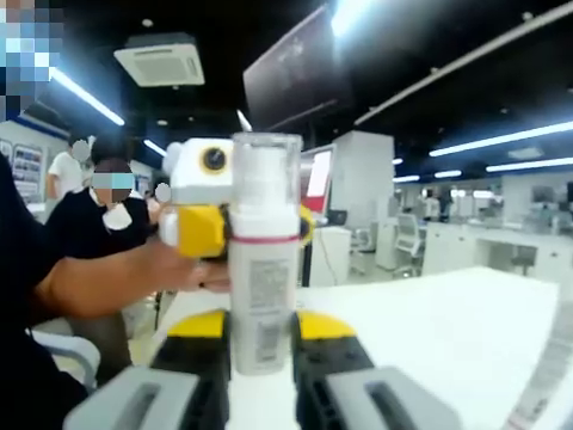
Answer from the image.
depth reading for the spot at pixel column 413, row 129	449.4 cm
dist the broad white worktop near column 454, row 333 to the spot at pixel column 252, row 28	268.6 cm
the broad white worktop near column 454, row 333 depth from viewpoint	36.5 cm
the spot at pixel column 269, row 348 camera range	10.5 cm
range the spot at pixel column 241, row 142 to the spot at pixel column 413, row 129	542.2 cm
